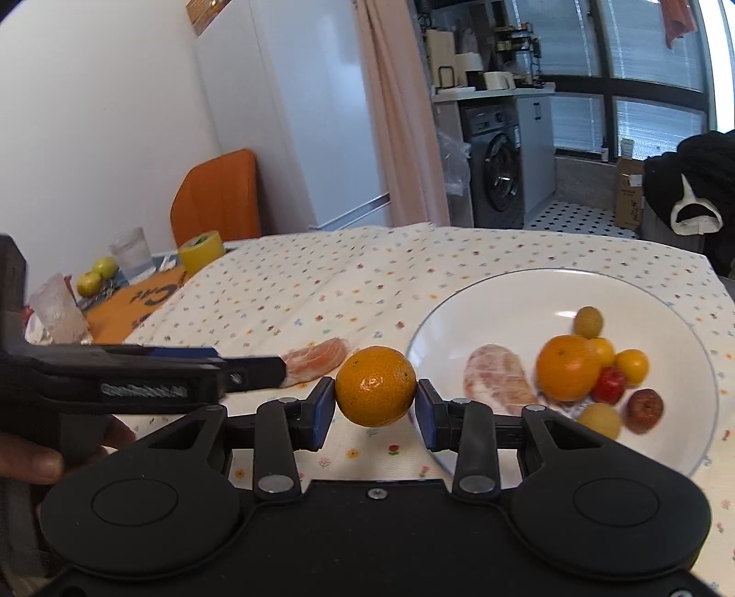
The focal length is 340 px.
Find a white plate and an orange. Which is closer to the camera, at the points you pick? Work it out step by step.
White plate: at (505, 295), depth ≈ 25.5 cm
Orange: at (374, 386), depth ≈ 12.5 cm
Compare the depths: 12.5 < 25.5
Answer: orange
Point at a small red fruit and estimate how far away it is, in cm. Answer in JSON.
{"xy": [610, 384], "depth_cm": 16.8}
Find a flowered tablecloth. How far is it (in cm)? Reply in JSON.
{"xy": [300, 295], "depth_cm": 37.9}
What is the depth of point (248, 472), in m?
0.20
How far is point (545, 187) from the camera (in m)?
2.17
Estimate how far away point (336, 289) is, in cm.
36.0
